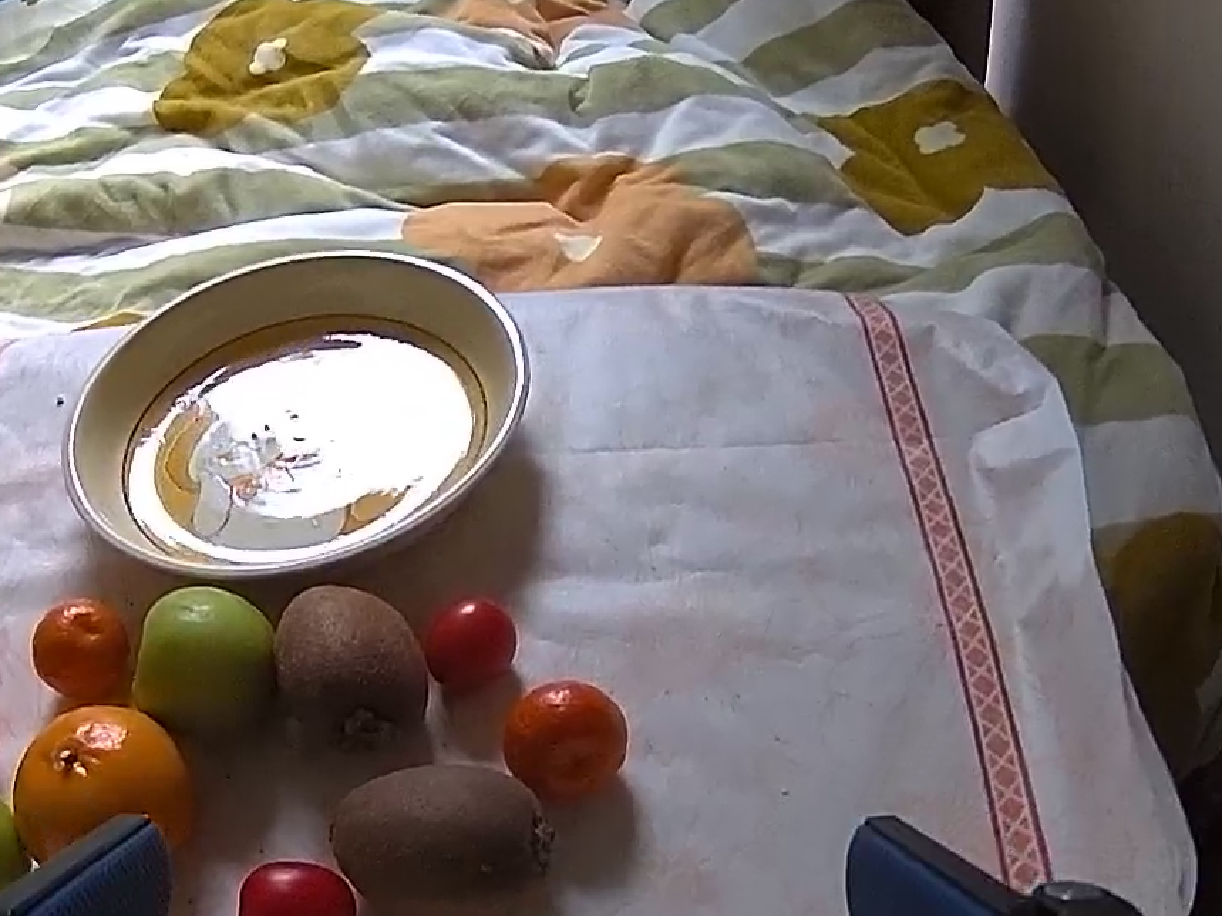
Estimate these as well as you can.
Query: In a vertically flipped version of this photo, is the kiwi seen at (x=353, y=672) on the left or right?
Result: left
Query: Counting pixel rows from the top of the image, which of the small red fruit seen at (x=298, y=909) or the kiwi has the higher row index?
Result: the small red fruit
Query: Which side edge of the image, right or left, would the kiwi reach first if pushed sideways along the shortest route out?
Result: left
